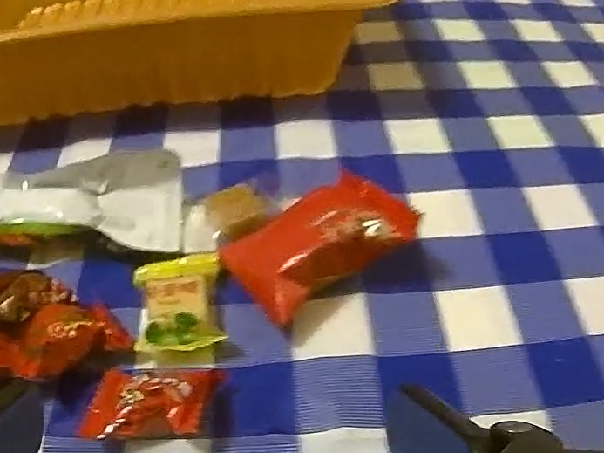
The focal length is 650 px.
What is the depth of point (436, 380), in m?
0.207
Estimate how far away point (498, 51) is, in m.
0.359
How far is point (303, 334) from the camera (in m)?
0.228
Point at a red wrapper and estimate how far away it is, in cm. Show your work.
Pixel: (344, 224)
Edges: (247, 291), (389, 193)
Apparent size = √((389 − 247)² + (291 − 193)²) = 173 px
Real size ≈ 6.3 cm
Depth = focal length × real size ÷ apparent size = 650 × 6.3 ÷ 173 = 23.7 cm
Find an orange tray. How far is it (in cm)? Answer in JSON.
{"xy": [218, 27], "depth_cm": 29.6}
